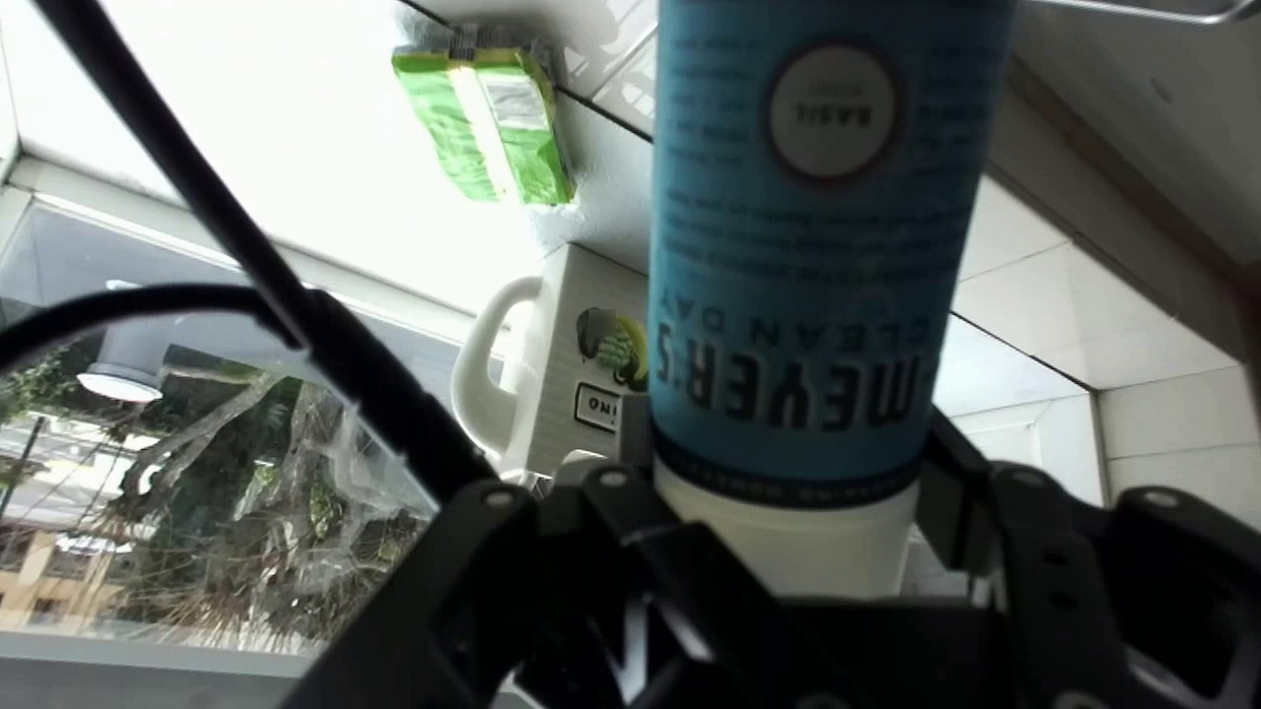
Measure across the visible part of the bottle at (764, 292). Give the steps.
True span: about 5.2 cm
Endpoints: (650, 288), (952, 299)
Span in the image = sqrt((952 - 650)^2 + (299 - 288)^2) = 302 px
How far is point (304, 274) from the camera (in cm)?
61.3
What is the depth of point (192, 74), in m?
0.421
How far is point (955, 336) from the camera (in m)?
0.632
